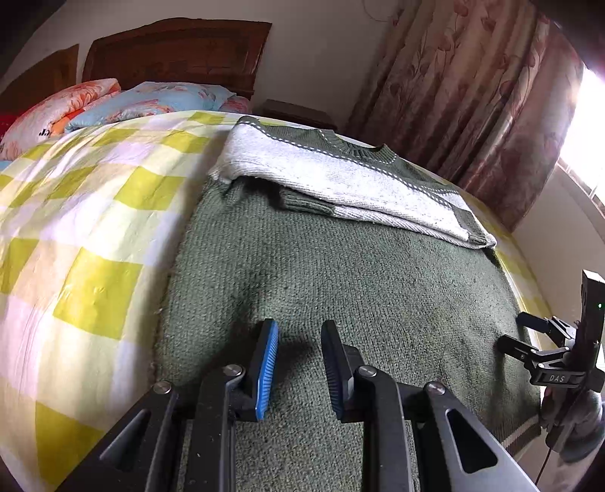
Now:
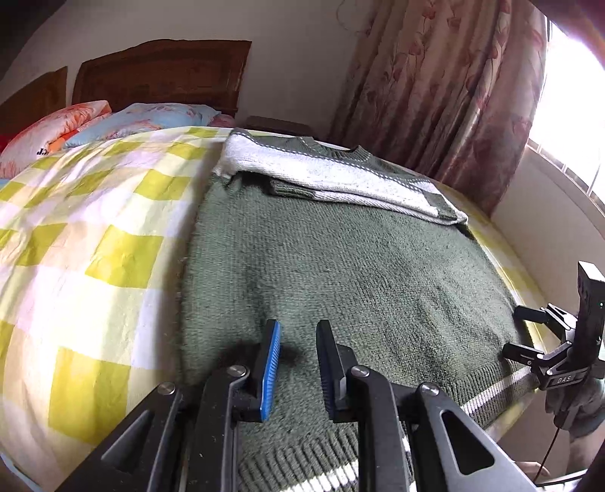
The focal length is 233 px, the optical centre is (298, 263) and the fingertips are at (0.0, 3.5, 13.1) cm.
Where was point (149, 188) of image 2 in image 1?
[133, 193]
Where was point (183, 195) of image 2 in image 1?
[171, 204]
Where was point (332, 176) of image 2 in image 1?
[355, 186]
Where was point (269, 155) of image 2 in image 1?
[281, 154]
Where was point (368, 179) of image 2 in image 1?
[396, 191]
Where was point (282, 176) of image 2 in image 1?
[295, 185]
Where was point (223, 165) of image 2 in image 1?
[222, 167]
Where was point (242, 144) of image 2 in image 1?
[250, 136]
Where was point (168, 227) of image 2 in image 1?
[148, 250]
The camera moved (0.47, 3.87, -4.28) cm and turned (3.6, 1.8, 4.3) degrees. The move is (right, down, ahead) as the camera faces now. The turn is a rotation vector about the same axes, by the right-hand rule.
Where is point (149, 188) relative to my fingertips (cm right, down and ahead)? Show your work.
In image 1: (133, 193)
Lens distortion: too large to triangulate
Depth ≈ 19.5 cm
Right of the camera ≈ -15.2 cm
Down from the camera ≈ -7.7 cm
Offset = (right, down, depth) - fingertips = (-15.2, -7.7, 19.5) - (0.0, 3.5, 13.1) = (-15.2, -11.2, 6.4) cm
If I closed now, would that point be between the fingertips? no
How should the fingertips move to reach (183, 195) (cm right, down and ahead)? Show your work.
In image 1: (171, 204)
Lens distortion: too large to triangulate
Depth ≈ 20.4 cm
Right of the camera ≈ -11.4 cm
Down from the camera ≈ -6.7 cm
Offset = (right, down, depth) - fingertips = (-11.4, -6.7, 20.4) - (0.0, 3.5, 13.1) = (-11.4, -10.2, 7.3) cm
If I closed now, would that point be between the fingertips? no
